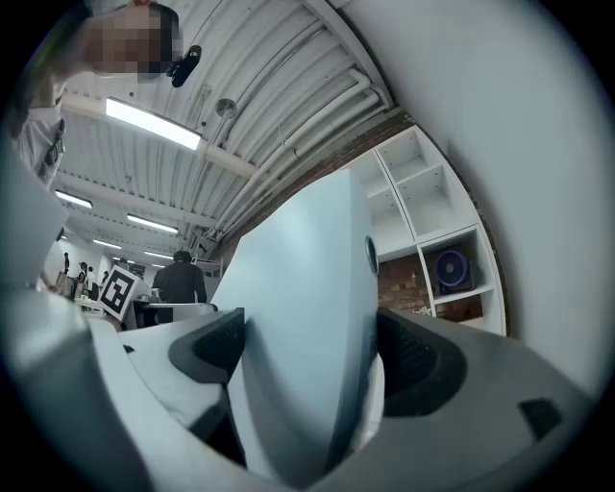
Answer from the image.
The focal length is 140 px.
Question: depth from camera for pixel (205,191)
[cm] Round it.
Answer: 242 cm

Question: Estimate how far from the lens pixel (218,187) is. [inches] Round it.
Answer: 94 in

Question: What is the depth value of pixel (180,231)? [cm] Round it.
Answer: 298 cm

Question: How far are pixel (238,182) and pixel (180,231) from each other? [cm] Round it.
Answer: 228 cm

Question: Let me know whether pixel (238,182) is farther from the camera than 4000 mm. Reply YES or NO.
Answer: NO

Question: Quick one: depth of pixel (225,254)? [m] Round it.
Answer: 3.37 m

